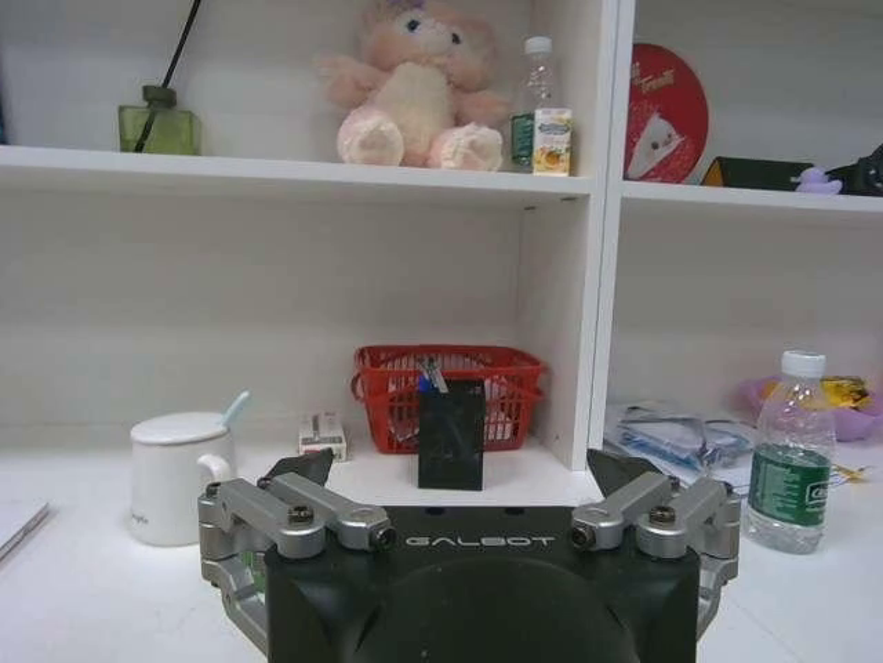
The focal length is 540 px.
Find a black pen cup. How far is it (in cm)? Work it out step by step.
Location: (451, 435)
Endpoints: (451, 380), (451, 489)
Apparent size = 489 − 380 = 109 px
True size ≈ 12.5 cm
Depth = focal length × true size ÷ apparent size = 540 × 12.5 ÷ 109 = 61.9 cm
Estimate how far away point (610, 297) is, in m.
0.63
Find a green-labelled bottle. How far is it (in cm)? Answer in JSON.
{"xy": [787, 455], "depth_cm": 47.1}
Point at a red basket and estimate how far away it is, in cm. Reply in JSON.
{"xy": [400, 401], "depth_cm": 66.9}
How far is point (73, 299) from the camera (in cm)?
75.1
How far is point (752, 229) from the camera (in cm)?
91.4
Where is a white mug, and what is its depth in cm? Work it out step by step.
Location: (177, 477)
Endpoints: (189, 412), (189, 544)
Apparent size = 544 − 412 = 132 px
True size ≈ 11.9 cm
Depth = focal length × true size ÷ apparent size = 540 × 11.9 ÷ 132 = 48.7 cm
